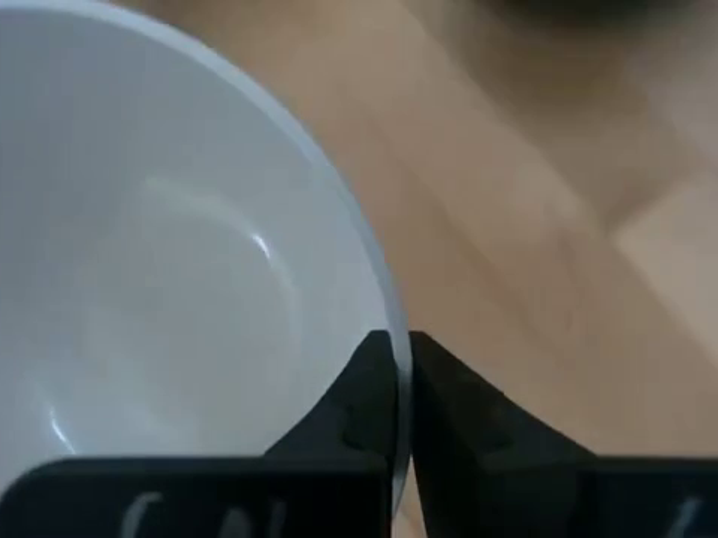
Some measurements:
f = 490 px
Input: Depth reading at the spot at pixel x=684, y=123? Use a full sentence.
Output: In this image, the depth of the spot at pixel x=684, y=123 is roughly 208 millimetres.
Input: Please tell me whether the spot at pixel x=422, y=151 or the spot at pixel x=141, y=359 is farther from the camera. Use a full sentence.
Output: Looking at the spot at pixel x=422, y=151 and the spot at pixel x=141, y=359, the one further back is the spot at pixel x=422, y=151.
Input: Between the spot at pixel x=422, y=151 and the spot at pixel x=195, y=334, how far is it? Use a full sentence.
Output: The spot at pixel x=195, y=334 and the spot at pixel x=422, y=151 sit about 160 millimetres from each other.
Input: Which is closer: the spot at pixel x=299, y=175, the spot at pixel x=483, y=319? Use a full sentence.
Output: Between the spot at pixel x=483, y=319 and the spot at pixel x=299, y=175, the nearer to the camera turns out to be the spot at pixel x=299, y=175.
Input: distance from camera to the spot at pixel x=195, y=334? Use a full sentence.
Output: The spot at pixel x=195, y=334 has a depth from the camera of 131 millimetres.
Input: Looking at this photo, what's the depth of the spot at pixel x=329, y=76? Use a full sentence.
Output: Along the camera's viewing axis, the spot at pixel x=329, y=76 is 264 millimetres out.
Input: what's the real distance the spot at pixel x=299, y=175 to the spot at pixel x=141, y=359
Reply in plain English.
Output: Straight-line distance, the spot at pixel x=299, y=175 to the spot at pixel x=141, y=359: 73 millimetres.
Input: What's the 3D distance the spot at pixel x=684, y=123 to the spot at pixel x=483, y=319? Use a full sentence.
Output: Measured in 3D, the distance from the spot at pixel x=684, y=123 to the spot at pixel x=483, y=319 is 123 millimetres.
